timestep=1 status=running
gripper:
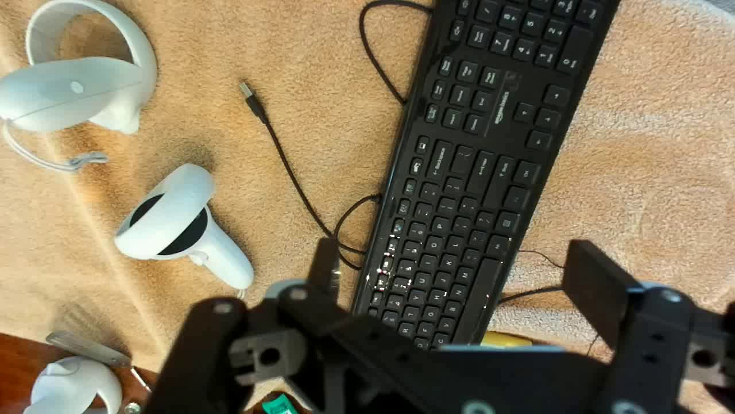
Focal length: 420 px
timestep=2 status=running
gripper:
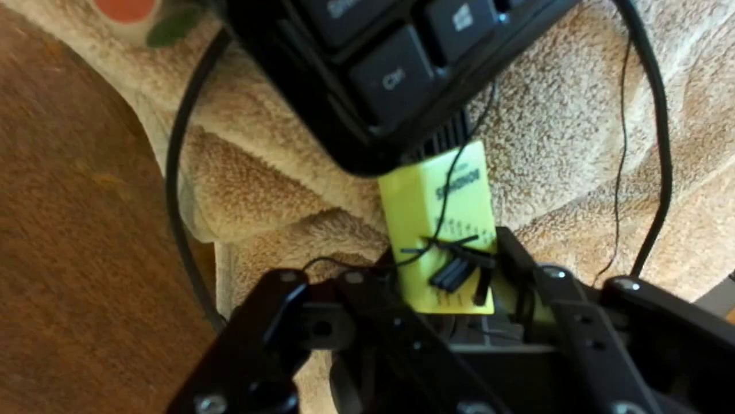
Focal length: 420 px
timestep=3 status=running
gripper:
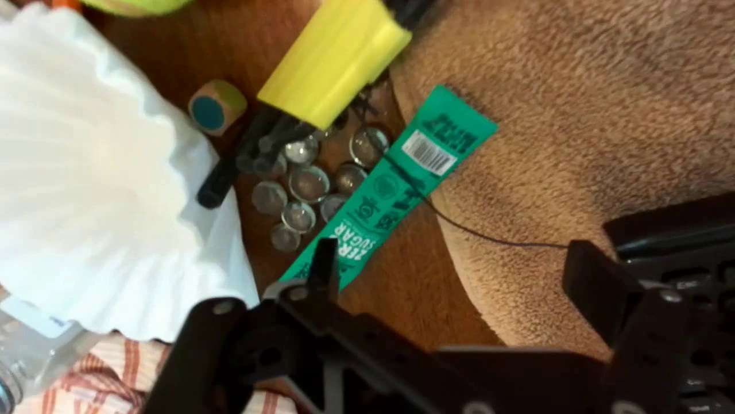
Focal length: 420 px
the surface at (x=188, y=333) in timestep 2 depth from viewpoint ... 211 millimeters
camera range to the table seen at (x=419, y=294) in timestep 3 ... 234 millimeters
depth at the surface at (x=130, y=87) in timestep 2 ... 143 millimeters
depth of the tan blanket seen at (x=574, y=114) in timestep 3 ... 171 millimeters
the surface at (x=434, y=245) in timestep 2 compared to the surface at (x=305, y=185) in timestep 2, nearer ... the surface at (x=434, y=245) in timestep 2
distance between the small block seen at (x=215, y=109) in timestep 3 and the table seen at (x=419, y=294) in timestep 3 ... 141 millimeters
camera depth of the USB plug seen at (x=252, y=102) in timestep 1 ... 358 millimeters
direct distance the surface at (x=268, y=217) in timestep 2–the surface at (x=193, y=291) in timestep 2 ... 58 millimeters
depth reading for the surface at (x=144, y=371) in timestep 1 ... 498 millimeters
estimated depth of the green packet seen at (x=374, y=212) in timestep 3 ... 191 millimeters
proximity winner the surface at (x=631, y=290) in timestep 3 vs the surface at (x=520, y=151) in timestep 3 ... the surface at (x=631, y=290) in timestep 3
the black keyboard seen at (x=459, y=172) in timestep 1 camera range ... 361 millimeters
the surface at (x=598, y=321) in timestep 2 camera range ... 96 millimeters
